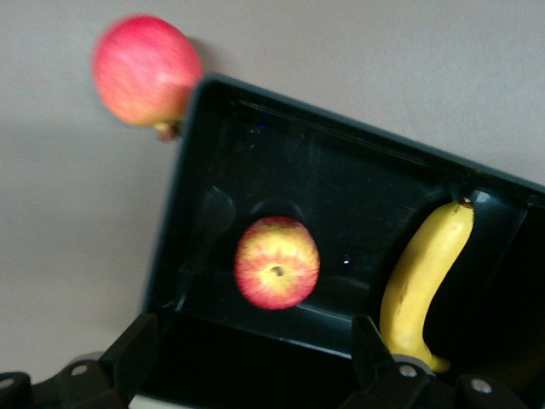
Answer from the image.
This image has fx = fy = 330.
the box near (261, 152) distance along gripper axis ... 143 mm
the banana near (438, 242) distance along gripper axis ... 124 mm
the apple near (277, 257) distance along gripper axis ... 91 mm
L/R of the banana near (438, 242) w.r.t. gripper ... right
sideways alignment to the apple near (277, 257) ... right 12 mm
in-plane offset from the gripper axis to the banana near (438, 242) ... right 152 mm and up 22 mm
